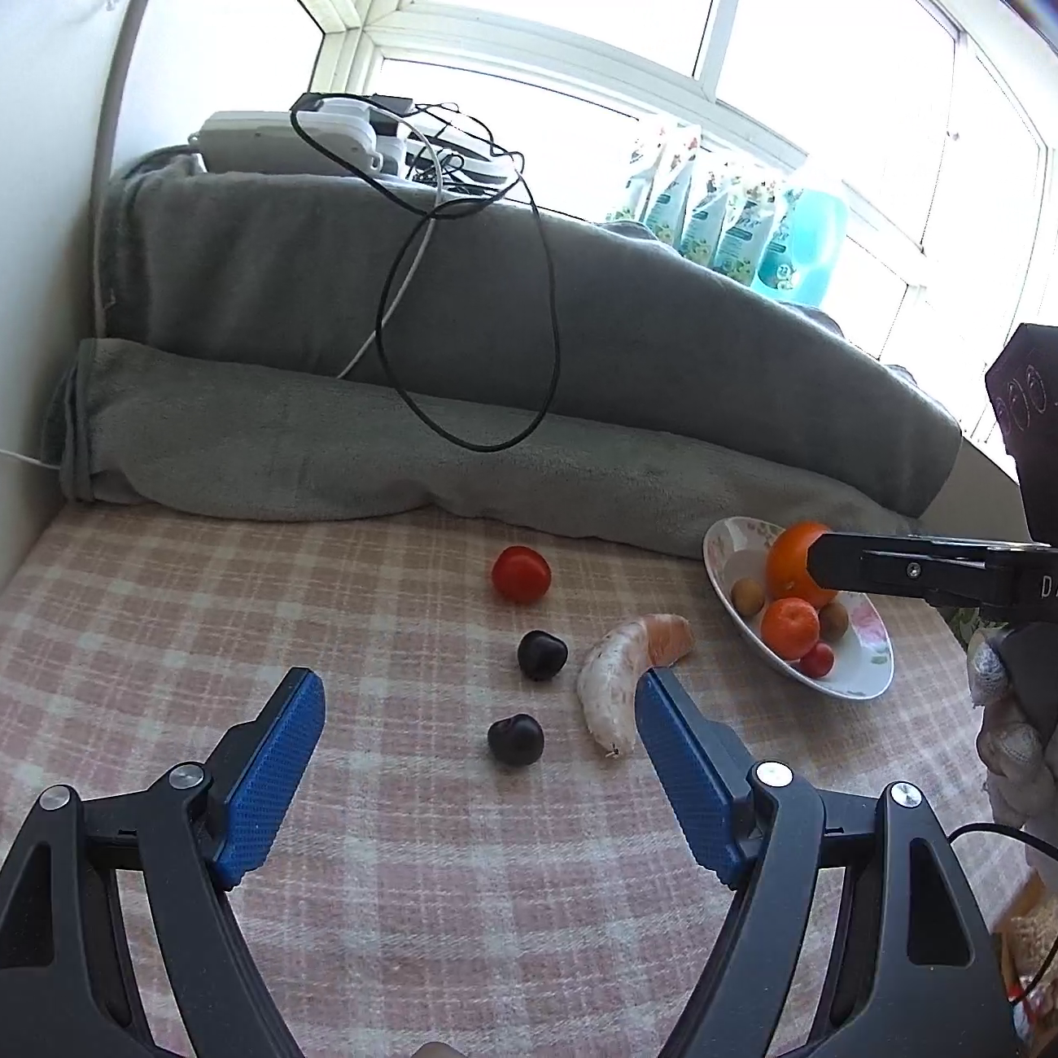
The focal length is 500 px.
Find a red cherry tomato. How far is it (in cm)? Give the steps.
Pixel: (519, 574)
Endpoints: (500, 554), (541, 596)
Span in the image = sqrt((541 - 500)**2 + (596 - 554)**2) = 59 px
True span ~ 3.3 cm
Distance = focal length * true span / span in the image = 500 * 3.3 / 59 = 28.0 cm
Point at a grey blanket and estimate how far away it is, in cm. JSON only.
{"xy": [216, 266], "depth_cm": 24.5}
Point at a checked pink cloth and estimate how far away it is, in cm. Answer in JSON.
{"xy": [433, 894], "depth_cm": 14.8}
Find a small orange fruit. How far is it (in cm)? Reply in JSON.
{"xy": [790, 622], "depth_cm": 26.5}
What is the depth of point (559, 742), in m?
0.216
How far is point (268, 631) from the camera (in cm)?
22.5
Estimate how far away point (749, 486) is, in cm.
35.1
